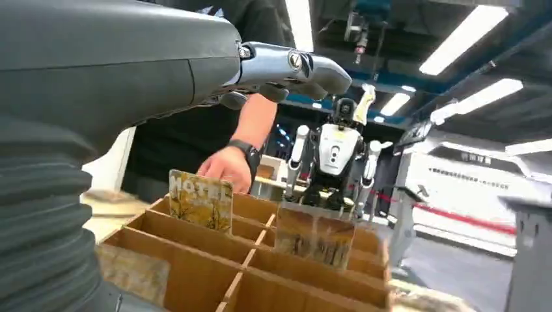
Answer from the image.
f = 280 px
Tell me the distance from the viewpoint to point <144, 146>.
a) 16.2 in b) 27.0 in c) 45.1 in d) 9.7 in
b)
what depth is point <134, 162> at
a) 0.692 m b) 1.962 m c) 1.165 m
a)
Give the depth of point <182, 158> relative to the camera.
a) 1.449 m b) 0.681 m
b)
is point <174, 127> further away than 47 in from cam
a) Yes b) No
b)
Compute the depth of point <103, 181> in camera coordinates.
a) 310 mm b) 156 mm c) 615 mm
c)
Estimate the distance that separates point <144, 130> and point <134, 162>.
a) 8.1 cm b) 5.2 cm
a)
